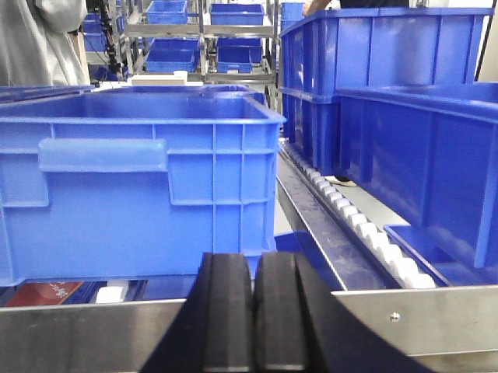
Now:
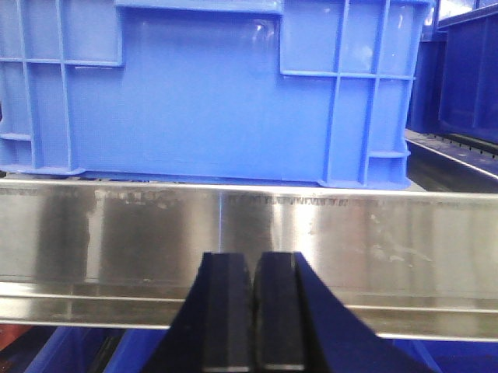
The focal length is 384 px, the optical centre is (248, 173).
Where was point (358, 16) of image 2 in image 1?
[224, 163]
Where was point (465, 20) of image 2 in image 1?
[352, 96]
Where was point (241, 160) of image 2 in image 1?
[148, 265]
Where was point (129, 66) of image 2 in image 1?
[55, 206]
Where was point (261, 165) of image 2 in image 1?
[164, 267]
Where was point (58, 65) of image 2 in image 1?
out of view
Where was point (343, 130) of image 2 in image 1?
[223, 238]
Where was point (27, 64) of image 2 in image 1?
out of view
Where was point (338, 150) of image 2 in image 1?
hidden
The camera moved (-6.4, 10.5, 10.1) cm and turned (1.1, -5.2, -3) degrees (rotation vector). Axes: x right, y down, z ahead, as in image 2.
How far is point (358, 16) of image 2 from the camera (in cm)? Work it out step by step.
Match in image 1: (224, 163)
Lens distortion: small
Without the rotation = (224, 163) rotated by (-1.1, 5.2, 3) degrees = (259, 170)
Parallax in y = 170 - 16 = 154 px
Pixels from centre = 170 - 173 = -3 px
Depth = (focal length * move down - pixels from centre * move ahead) / parallax = (384 * 10.5 - (-3) * 10.1) / 154 = (4032 - (-30.3)) / 154 = 4062.3 / 154 = 26.4 cm
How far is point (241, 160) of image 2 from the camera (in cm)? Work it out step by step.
Match in image 1: (148, 265)
Lens distortion: small
Without the rotation = (148, 265) rotated by (-1.1, 5.2, 3) degrees = (179, 267)
Parallax in y = 267 - 160 = 107 px
Pixels from centre = 267 - 173 = 94 px
Depth = (focal length * move down - pixels from centre * move ahead) / parallax = (384 * 10.5 - 94 * 10.1) / 107 = (4032 - 949.4) / 107 = 3082.6 / 107 = 28.8 cm
